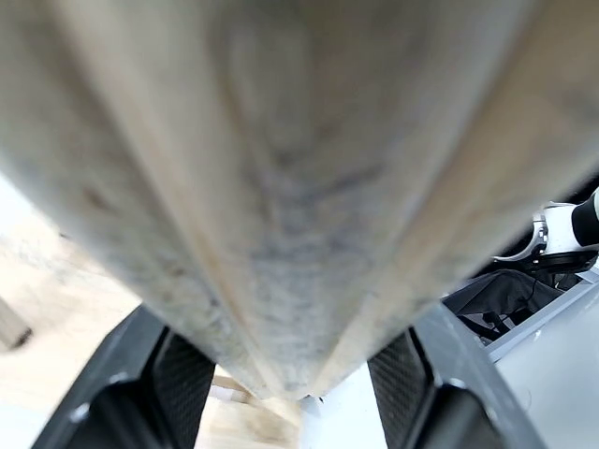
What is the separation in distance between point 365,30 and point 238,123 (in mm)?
15

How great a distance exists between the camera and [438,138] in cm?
3.3

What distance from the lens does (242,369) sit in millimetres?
80

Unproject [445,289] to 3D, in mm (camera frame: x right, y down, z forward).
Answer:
(27, 9, 53)

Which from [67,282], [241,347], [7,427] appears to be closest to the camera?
[241,347]

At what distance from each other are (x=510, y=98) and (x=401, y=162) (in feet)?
0.04

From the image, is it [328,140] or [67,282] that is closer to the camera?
[328,140]

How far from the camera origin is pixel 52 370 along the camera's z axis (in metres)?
0.18

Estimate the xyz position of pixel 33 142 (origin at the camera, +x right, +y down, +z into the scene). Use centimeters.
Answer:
(-3.0, -1.1, 3.2)

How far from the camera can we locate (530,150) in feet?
0.11

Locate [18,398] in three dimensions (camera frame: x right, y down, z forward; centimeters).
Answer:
(-16.7, 9.5, 16.3)

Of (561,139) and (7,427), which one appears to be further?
(7,427)

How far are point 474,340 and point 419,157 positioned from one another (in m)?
0.05

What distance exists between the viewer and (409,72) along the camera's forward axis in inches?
1.12

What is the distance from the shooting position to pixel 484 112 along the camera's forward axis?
31mm

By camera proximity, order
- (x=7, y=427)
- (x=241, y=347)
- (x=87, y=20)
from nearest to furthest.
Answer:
(x=87, y=20) → (x=241, y=347) → (x=7, y=427)

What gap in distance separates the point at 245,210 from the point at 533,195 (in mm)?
39

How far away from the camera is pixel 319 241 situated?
1.62 inches

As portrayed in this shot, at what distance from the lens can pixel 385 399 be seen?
7.2 cm

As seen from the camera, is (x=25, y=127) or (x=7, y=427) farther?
(x=7, y=427)

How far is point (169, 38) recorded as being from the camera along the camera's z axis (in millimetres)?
26

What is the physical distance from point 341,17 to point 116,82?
23 mm

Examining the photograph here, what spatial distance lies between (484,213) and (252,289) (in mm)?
37
